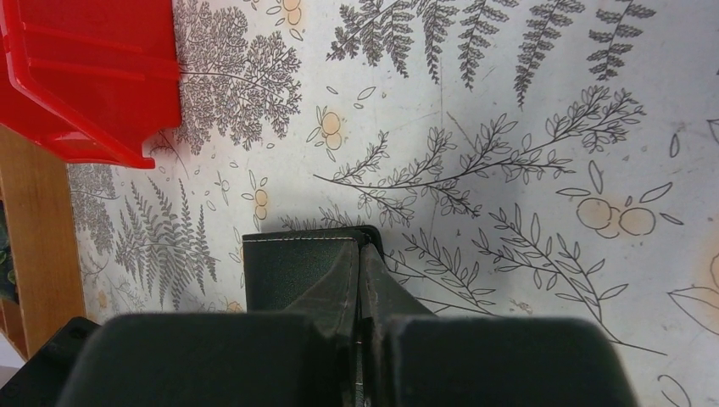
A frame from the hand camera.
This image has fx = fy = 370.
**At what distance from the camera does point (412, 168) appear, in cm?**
Estimated at 14.1cm.

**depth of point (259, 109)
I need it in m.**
Somewhere near 0.186m.

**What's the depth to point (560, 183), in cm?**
Approximately 11.2cm.

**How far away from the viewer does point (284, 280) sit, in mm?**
Roughly 169mm from the viewpoint.

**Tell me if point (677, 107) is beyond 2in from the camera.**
yes

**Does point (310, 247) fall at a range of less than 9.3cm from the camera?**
no

